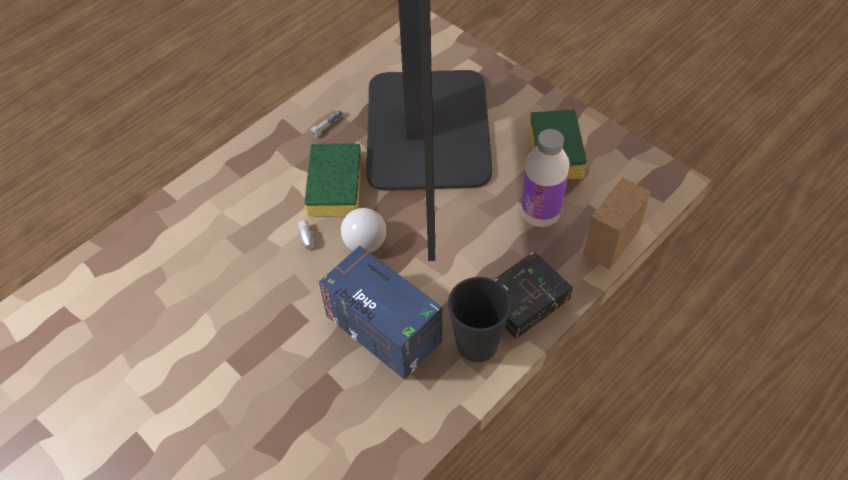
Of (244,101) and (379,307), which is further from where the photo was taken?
(244,101)

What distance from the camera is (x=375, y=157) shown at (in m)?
1.17

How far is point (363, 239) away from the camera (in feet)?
3.43

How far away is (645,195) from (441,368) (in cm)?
32.1

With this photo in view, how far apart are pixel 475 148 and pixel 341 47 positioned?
1.13 metres

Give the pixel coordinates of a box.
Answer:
(382,311)

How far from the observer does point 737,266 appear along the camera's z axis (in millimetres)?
1780

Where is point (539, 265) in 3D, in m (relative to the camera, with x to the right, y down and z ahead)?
(0.140, 0.031, 1.035)

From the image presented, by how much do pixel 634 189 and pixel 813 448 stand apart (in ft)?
2.66

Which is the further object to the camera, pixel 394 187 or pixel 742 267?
pixel 742 267

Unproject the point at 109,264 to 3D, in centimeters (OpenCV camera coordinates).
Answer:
(-39.9, 3.1, 108.6)

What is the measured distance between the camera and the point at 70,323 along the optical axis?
3.400 feet

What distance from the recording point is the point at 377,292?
0.96 m

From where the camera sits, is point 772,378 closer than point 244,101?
Yes

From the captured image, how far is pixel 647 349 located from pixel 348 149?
2.695ft

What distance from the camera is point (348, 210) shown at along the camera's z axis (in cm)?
111.0

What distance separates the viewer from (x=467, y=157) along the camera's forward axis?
116.3 cm

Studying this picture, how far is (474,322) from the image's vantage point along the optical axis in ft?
3.31
